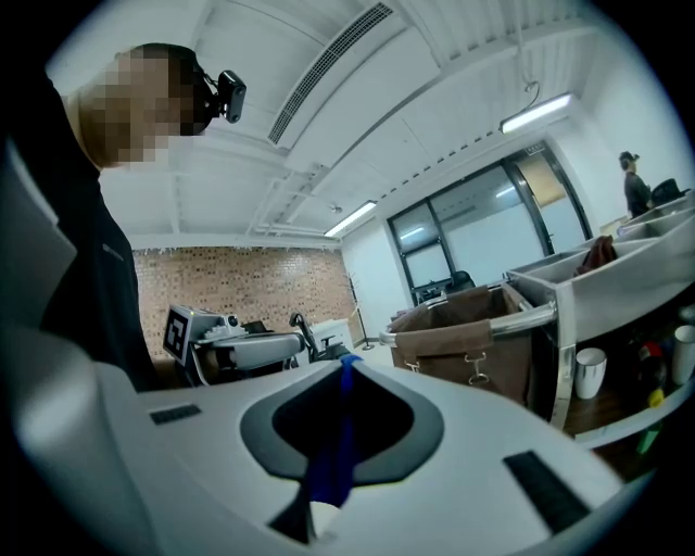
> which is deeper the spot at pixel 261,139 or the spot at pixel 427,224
spot at pixel 427,224
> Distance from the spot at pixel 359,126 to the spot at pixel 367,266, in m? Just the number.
2.81
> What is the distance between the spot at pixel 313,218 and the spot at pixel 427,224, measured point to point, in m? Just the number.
2.32
